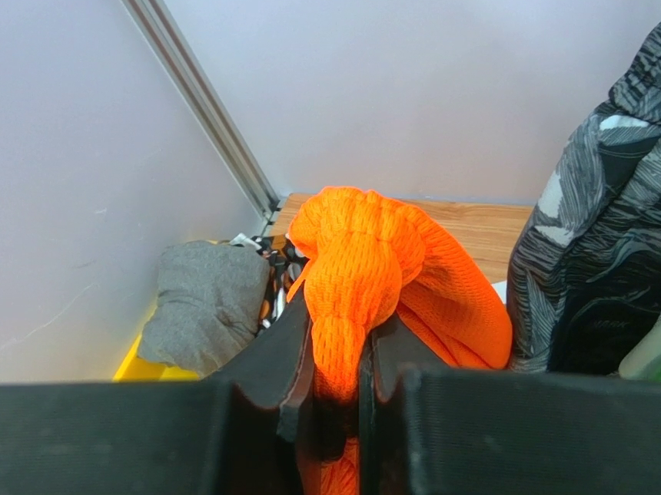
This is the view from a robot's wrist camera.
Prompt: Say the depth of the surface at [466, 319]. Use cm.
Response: Roughly 14.9 cm from the viewpoint.

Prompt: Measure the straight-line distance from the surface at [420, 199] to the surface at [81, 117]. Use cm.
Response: Around 45.0 cm, point to point.

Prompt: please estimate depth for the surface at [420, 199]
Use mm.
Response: Approximately 723 mm.

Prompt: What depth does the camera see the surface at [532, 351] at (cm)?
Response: Depth: 22.5 cm.

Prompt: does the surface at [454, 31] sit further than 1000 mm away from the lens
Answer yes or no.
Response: no

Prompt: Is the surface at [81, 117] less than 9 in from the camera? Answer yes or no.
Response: no

